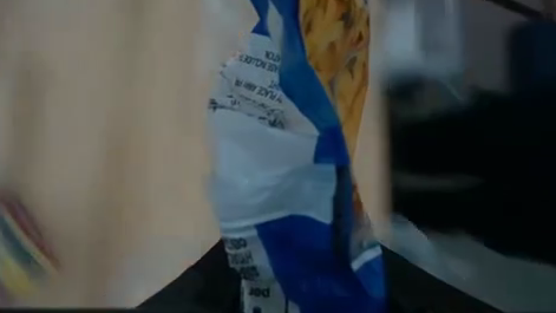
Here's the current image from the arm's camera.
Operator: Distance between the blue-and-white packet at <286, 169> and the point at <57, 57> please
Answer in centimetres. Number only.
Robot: 38.6
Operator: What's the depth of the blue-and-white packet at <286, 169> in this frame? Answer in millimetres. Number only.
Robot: 73
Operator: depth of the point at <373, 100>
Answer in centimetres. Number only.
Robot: 52.0
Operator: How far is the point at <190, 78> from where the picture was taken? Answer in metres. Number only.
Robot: 0.427
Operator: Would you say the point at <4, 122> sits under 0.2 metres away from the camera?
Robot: No
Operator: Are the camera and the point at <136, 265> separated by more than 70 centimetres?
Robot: No
